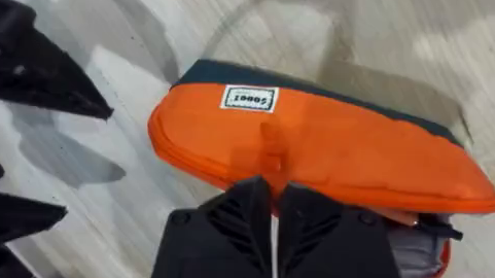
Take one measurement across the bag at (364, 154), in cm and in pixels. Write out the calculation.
Actual span ≈ 22.1 cm
Edge pixels: (154, 110), (490, 181)
Apparent span = √((490 - 154)² + (181 - 110)²) = 343 px
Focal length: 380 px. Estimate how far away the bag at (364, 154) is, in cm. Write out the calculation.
Depth = focal length · actual span / apparent span = 380 · 22.1 / 343 = 24.5 cm
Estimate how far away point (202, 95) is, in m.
0.26
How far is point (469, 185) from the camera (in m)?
0.22
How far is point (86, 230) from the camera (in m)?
0.37
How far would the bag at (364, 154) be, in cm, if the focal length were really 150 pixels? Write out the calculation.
Depth = focal length · actual span / apparent span = 150 · 22.1 / 343 = 9.7 cm
